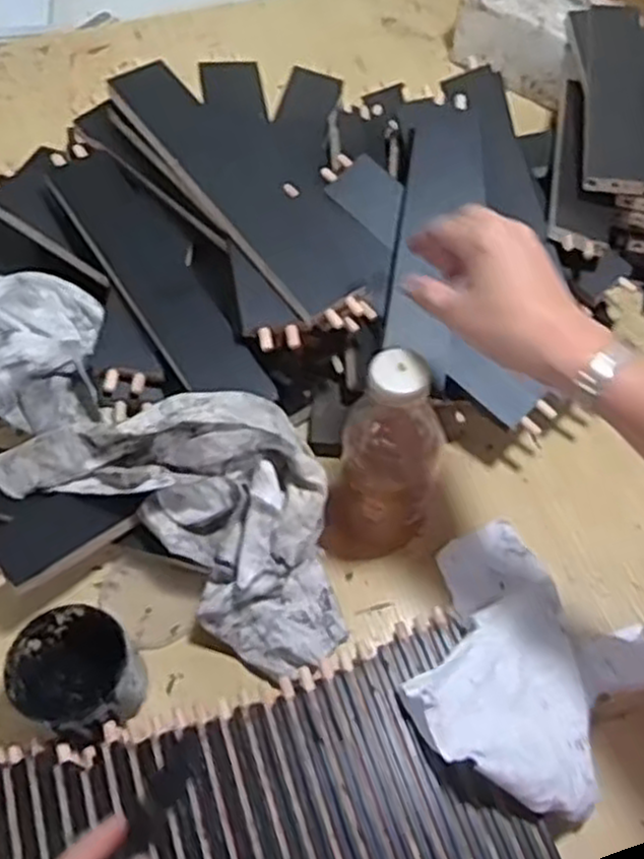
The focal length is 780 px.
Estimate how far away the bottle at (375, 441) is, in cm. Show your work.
Edge pixels: (408, 349), (361, 561)
Real size ≈ 16.1 cm
Size in pixels = √((408 - 361)² + (561 - 349)²) = 217 px
Distance = focal length × real size / size in pixels = 780 × 16.1 / 217 = 57.9 cm
